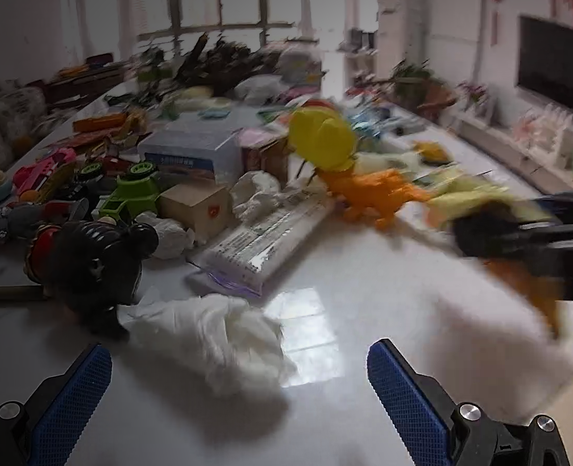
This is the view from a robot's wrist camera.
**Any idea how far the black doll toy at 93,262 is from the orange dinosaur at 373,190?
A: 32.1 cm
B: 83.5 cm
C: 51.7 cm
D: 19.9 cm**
D

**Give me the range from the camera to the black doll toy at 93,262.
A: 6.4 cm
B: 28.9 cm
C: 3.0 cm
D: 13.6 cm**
D

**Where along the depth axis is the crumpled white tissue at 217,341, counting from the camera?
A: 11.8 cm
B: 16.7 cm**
A

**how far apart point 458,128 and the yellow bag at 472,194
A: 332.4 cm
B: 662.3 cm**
A

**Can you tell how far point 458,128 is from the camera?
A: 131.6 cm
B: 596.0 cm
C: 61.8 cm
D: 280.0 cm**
D

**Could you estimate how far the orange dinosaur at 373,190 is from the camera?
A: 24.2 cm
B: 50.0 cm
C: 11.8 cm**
A

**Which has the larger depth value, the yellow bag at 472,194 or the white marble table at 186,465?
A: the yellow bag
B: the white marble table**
A

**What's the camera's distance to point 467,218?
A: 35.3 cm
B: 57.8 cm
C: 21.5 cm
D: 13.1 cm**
D

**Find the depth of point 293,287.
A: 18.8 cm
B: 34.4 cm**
A

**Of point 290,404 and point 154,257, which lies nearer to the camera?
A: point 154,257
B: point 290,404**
B

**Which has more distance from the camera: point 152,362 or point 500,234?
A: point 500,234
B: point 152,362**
B

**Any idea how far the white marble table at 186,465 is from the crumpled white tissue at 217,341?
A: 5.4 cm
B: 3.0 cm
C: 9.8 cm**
A

